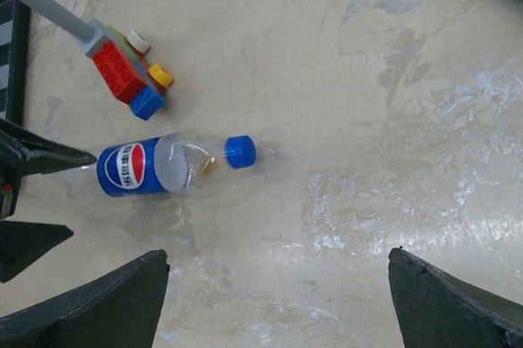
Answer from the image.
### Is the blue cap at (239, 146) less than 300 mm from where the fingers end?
Yes

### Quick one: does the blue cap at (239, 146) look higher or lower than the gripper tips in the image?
Higher

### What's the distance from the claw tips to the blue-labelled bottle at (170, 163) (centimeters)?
25.9

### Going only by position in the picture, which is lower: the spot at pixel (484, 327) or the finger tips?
The spot at pixel (484, 327)

